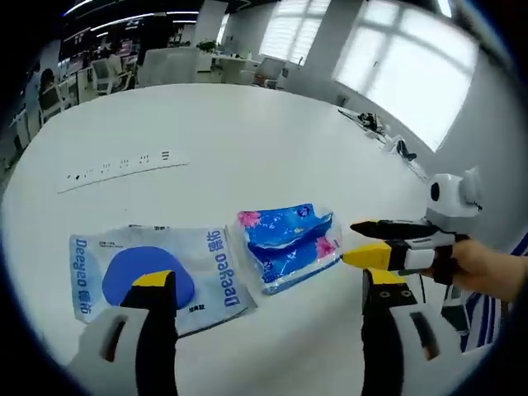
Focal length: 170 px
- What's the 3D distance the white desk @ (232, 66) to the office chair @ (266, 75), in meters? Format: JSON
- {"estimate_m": 0.969}
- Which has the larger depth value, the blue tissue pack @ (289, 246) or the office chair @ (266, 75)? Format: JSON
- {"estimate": "office chair"}
